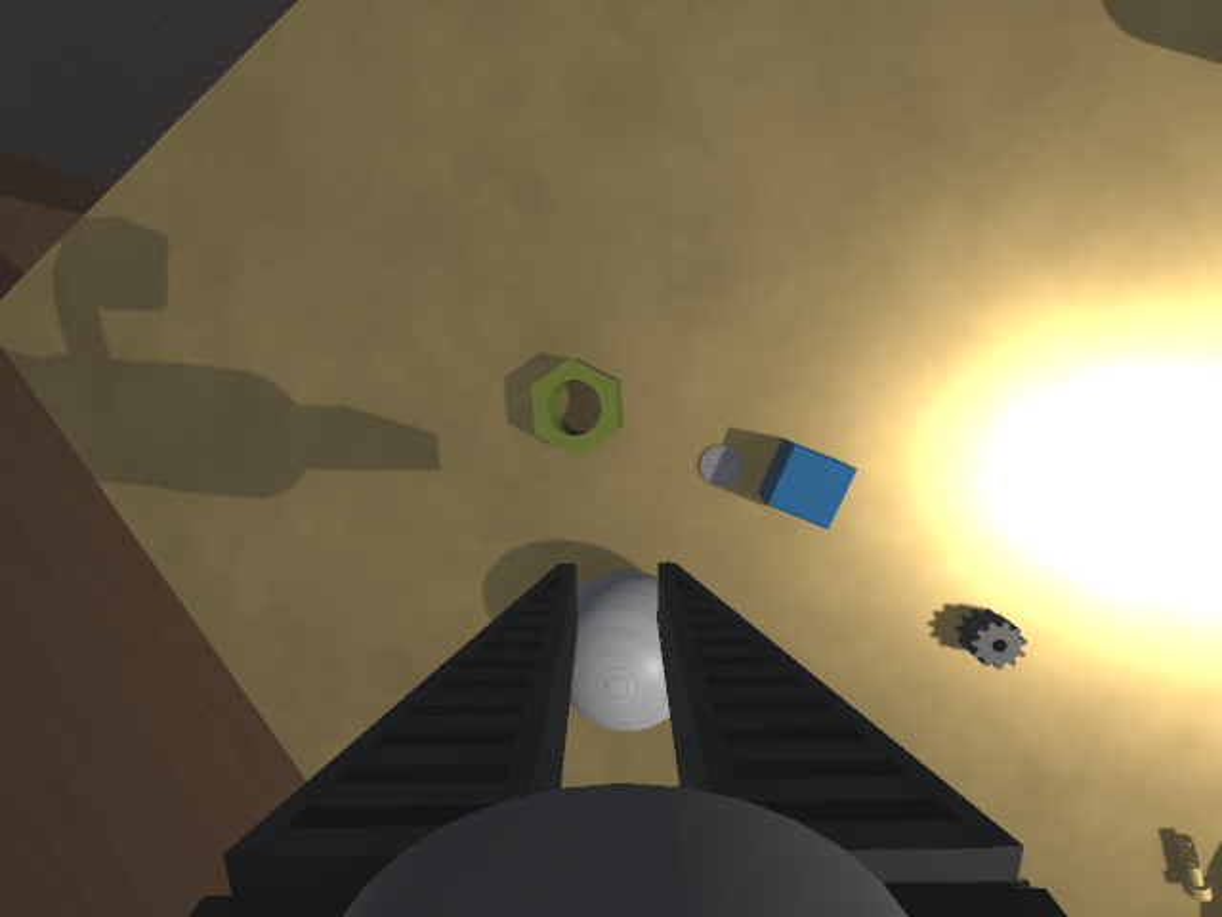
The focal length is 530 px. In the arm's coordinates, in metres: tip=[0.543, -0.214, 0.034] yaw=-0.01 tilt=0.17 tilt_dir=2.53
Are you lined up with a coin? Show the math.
Coin: at (720, 465)
Going straight down, the gripper lands at: (651, 497)
Gap right in the picture ~ 0.033 m
Gap up in the picture ~ 0.016 m
Picture right, in the arm's axes = (cos(yaw), sin(yaw)) = (cos(-0.01), sin(-0.01)) = (1.000, -0.010)
Picture up, in the arm's axes = (-sin(yaw), cos(yaw)) = (0.010, 1.000)
Move = gap right * picture right + gap up * picture up = 0.033 * (1.000, -0.010) + 0.016 * (0.010, 1.000) = (0.033, 0.016) m
Target = tip + move = (0.543, -0.214) + (0.033, 0.016) = (0.576, -0.198) m
Length of the move = sqrt(0.033**2 + 0.016**2) = 0.037 m
Lined up (within 0.02 m)? 0.037 >= 0.02, so no
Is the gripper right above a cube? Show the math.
Cube: at (806, 484)
Going straight down, the gripper lands at: (651, 497)
Gap right in the picture ~ 0.067 m
Gap up in the picture ~ 0.013 m
Picture right, in the arm's axes = (cos(yaw), sin(yaw)) = (cos(-0.01), sin(-0.01)) = (1.000, -0.010)
Picture up, in the arm's axes = (-sin(yaw), cos(yaw)) = (0.010, 1.000)
Move = gap right * picture right + gap up * picture up = 0.067 * (1.000, -0.010) + 0.013 * (0.010, 1.000) = (0.067, 0.012) m
Target = tip + move = (0.543, -0.214) + (0.067, 0.012) = (0.610, -0.202) m
Length of the move = sqrt(0.067**2 + 0.012**2) = 0.068 m
Lined up (within 0.02 m)? 0.068 >= 0.02, so no
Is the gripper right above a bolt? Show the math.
Bolt: at (1192, 870)
Going straight down, the gripper lands at: (651, 497)
Gap right in the picture ~ 0.243 m
Gap up in the picture ~ -0.166 m
Picture right, in the arm's axes = (cos(yaw), sin(yaw)) = (cos(-0.01), sin(-0.01)) = (1.000, -0.010)
Picture up, in the arm's axes = (-sin(yaw), cos(yaw)) = (0.010, 1.000)
Move = gap right * picture right + gap up * picture up = 0.243 * (1.000, -0.010) + (-0.166) * (0.010, 1.000) = (0.241, -0.168) m
Target = tip + move = (0.543, -0.214) + (0.241, -0.168) = (0.784, -0.382) m
Length of the move = sqrt(0.241**2 + (-0.168)**2) = 0.294 m
Lined up (within 0.02 m)? 0.294 >= 0.02, so no
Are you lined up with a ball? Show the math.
Ball: at (619, 652)
Going straight down, the gripper lands at: (651, 497)
Gap right in the picture ~ -0.008 m
Gap up in the picture ~ -0.047 m
Picture right, in the arm's axes = (cos(yaw), sin(yaw)) = (cos(-0.01), sin(-0.01)) = (1.000, -0.010)
Picture up, in the arm's axes = (-sin(yaw), cos(yaw)) = (0.010, 1.000)
Move = gap right * picture right + gap up * picture up = -0.008 * (1.000, -0.010) + (-0.047) * (0.010, 1.000) = (-0.008, -0.047) m
Target = tip + move = (0.543, -0.214) + (-0.008, -0.047) = (0.535, -0.261) m
Length of the move = sqrt((-0.008)**2 + (-0.047)**2) = 0.048 m
Lined up (within 0.02 m)? 0.048 >= 0.02, so no
